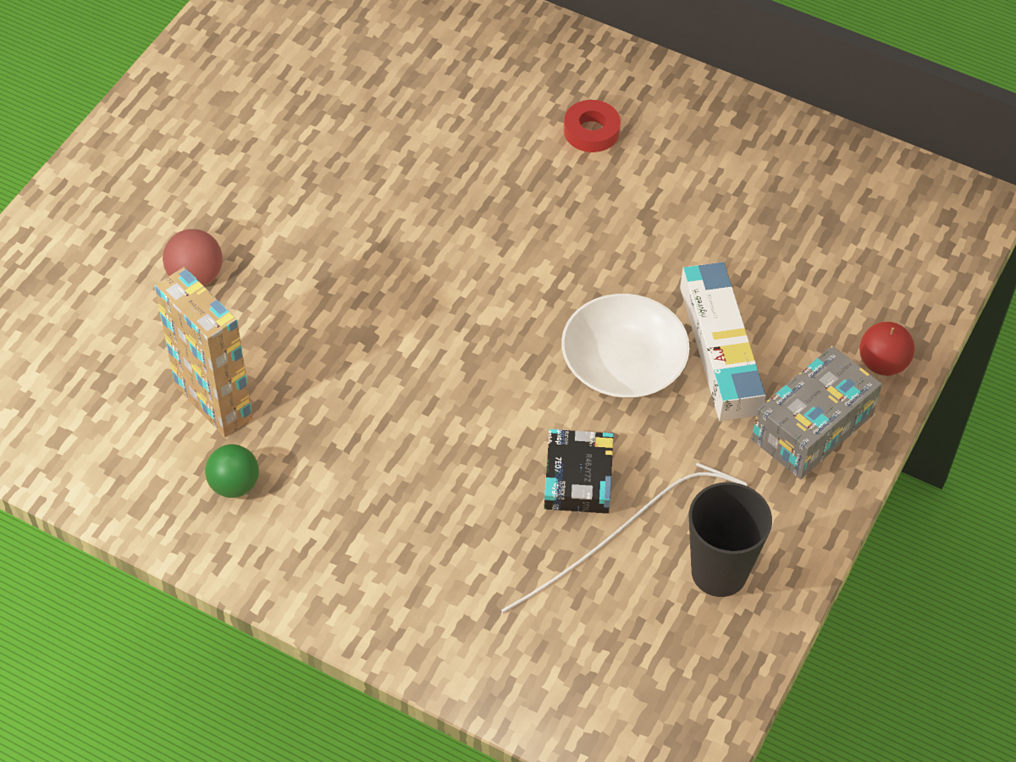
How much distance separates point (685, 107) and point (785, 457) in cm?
52.7

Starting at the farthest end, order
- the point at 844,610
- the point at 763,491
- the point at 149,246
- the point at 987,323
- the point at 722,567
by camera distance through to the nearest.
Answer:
the point at 844,610 > the point at 987,323 > the point at 149,246 > the point at 763,491 > the point at 722,567

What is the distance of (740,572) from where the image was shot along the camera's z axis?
206.6 cm

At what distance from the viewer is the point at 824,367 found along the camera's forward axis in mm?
2209

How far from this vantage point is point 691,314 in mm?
2306

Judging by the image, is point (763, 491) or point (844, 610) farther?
point (844, 610)

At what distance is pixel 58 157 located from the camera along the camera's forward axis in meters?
2.44

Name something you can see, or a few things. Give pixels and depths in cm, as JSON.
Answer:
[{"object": "box", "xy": [578, 471], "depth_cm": 216.7}, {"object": "cup", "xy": [728, 529], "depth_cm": 211.8}]

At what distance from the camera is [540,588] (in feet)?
6.94

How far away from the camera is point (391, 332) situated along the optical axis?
2303mm

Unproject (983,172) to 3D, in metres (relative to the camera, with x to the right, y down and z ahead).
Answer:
(0.570, -0.250, 2.453)

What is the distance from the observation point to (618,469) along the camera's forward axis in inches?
86.75

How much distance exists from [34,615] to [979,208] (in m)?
1.39

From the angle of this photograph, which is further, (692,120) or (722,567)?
(692,120)

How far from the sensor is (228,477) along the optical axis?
83.97 inches

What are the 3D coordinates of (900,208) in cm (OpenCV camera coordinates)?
(46.4, -20.4, 241.9)

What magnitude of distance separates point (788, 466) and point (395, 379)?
1.447 ft

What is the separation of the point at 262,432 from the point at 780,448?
0.56 meters
